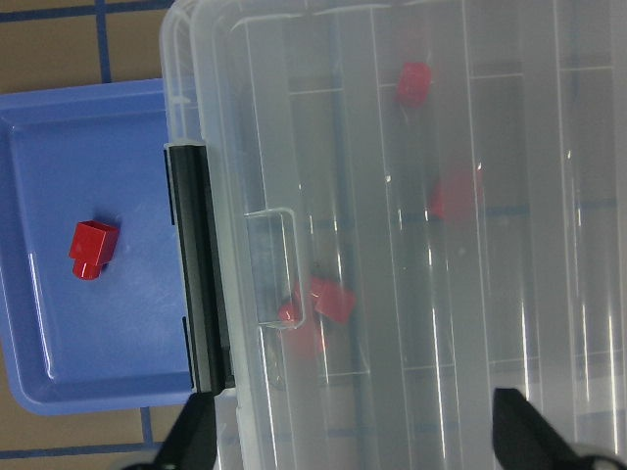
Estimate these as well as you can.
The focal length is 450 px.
- the red block at pixel (91, 249) depth estimate: 45.0 centimeters
- nearest pick (pixel (153, 68), the handle at pixel (201, 274)): the handle at pixel (201, 274)
- pixel (160, 329) depth value: 48.8 centimeters
- pixel (148, 81) camera distance: 43.9 centimeters
